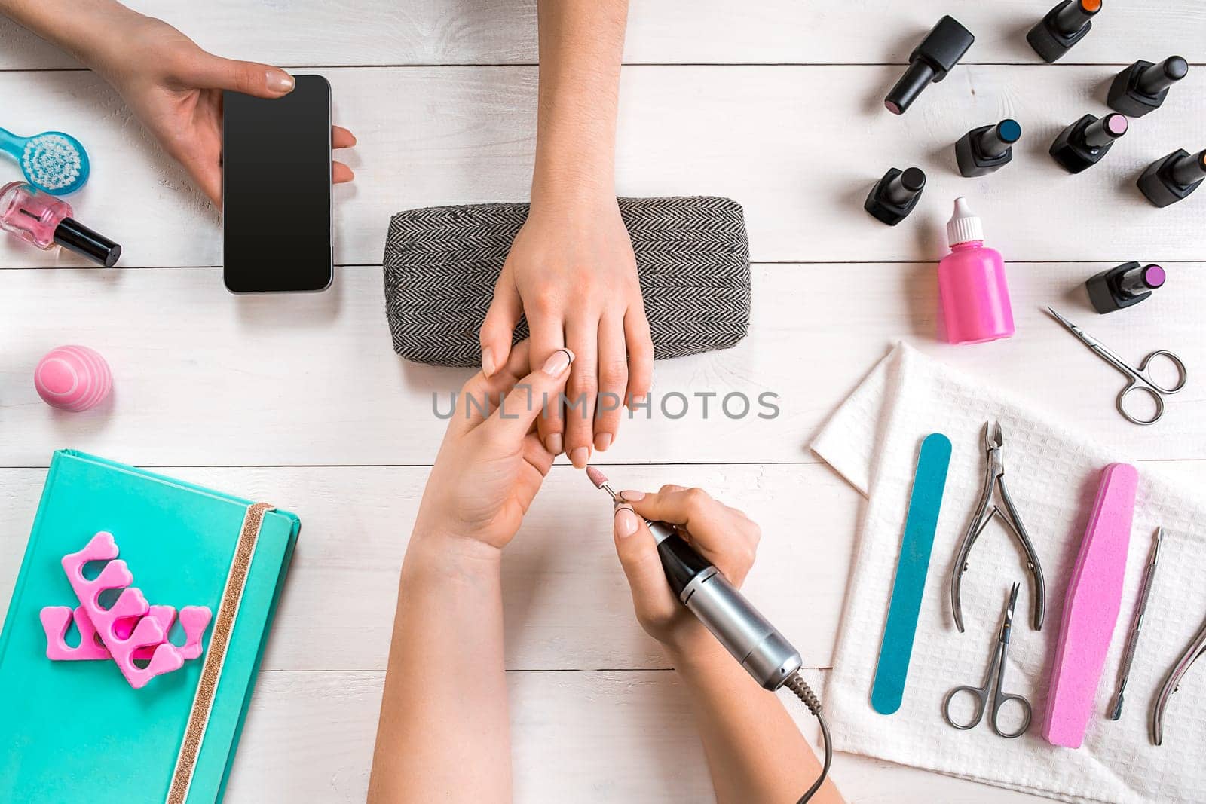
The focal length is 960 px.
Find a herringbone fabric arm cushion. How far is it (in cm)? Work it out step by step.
Pixel: (482, 240)
Opposite edges: (385, 279), (747, 269)
Size in the image = √((747 - 385)² + (279 - 269)²) = 362 px
Real size ≈ 22.9 cm
Distance = focal length · real size / size in the image = 960 · 22.9 / 362 = 60.7 cm
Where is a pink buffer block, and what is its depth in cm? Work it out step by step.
Pixel: (1091, 608)
Opposite edges: (1063, 745), (1123, 463)
Size in the image = √((1123 - 1063)² + (745 - 463)²) = 288 px
Real size ≈ 18.4 cm
Distance = focal length · real size / size in the image = 960 · 18.4 / 288 = 61.3 cm
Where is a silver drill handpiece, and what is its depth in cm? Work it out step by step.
Pixel: (719, 604)
Opposite edges: (591, 466), (787, 679)
Size in the image = √((787 - 591)² + (679 - 466)²) = 289 px
Real size ≈ 15.5 cm
Distance = focal length · real size / size in the image = 960 · 15.5 / 289 = 51.5 cm
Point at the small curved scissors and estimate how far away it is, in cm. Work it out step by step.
Pixel: (990, 689)
Opposite edges: (974, 727), (1016, 584)
Size in the image = √((1016 - 974)² + (727 - 584)²) = 149 px
Real size ≈ 9.6 cm
Distance = focal length · real size / size in the image = 960 · 9.6 / 149 = 61.9 cm
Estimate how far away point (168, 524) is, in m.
0.62
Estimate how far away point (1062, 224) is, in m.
0.65
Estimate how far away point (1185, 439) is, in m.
0.64
